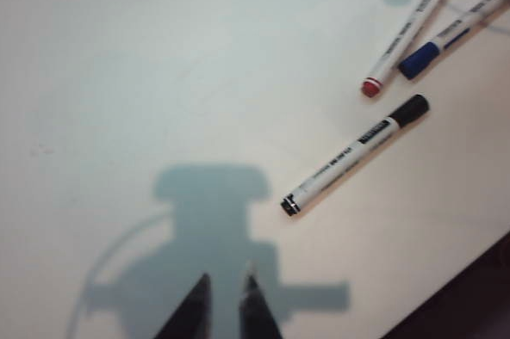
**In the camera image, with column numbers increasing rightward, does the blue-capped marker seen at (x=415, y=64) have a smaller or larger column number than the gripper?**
larger

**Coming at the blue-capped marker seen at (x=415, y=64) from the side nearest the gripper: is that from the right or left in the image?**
left

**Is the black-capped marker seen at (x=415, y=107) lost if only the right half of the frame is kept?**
no

